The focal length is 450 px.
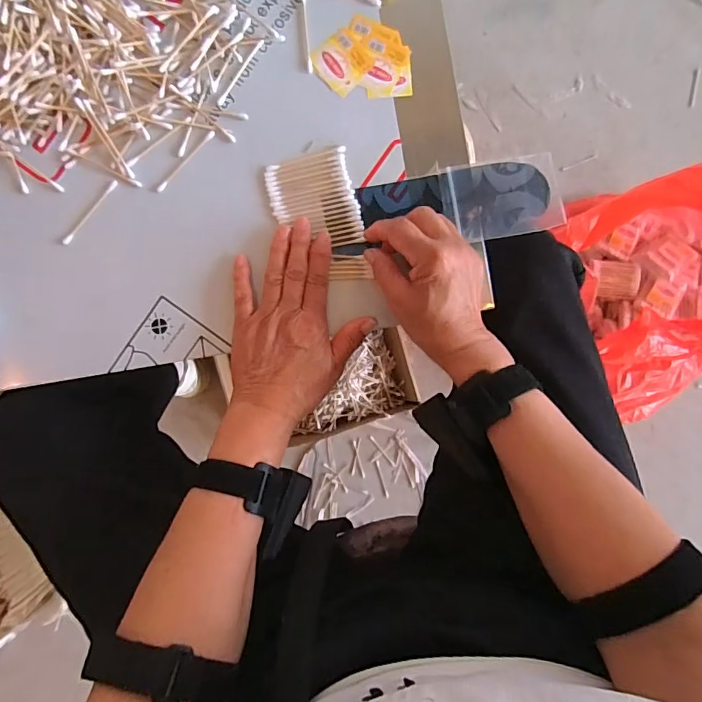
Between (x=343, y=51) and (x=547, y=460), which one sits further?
(x=343, y=51)

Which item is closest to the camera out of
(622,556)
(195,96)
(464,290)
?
(622,556)

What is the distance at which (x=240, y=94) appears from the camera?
0.385 metres

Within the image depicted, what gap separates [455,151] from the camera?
0.391 meters

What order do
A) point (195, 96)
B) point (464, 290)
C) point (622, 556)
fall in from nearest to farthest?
point (622, 556)
point (464, 290)
point (195, 96)

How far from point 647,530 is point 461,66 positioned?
0.849 metres

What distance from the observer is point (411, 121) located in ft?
1.276

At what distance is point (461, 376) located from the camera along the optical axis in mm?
334

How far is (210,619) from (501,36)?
99.6 centimetres

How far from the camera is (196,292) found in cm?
39.7

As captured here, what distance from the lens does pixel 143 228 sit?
15.45 inches

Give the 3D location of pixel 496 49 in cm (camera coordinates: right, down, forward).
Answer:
(27.2, -56.6, 82.4)

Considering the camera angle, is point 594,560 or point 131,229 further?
point 131,229

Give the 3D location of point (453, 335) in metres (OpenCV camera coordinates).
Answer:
(0.075, -0.012, 0.336)

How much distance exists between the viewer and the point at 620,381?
729 mm

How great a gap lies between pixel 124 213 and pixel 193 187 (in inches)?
2.59

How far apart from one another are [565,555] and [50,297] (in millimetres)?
447

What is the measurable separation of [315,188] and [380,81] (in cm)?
11.0

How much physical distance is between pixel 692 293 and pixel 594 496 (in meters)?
0.609

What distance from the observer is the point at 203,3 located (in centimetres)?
37.3

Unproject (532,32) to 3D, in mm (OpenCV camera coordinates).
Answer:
(340, -600, 828)

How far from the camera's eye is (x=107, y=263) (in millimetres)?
396

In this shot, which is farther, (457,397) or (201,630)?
(457,397)
